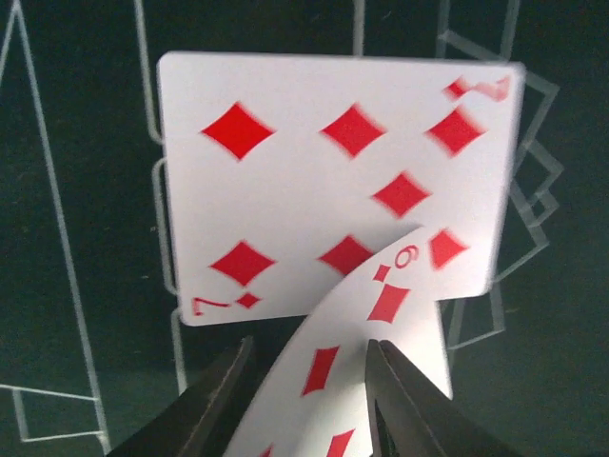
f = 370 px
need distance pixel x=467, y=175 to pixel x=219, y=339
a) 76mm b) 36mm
a)
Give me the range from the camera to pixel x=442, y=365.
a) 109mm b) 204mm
a)
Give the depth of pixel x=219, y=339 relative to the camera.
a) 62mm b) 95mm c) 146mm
b)
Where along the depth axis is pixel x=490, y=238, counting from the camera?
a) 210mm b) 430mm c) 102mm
c)
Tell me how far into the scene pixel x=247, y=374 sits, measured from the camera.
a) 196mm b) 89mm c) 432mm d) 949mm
b)
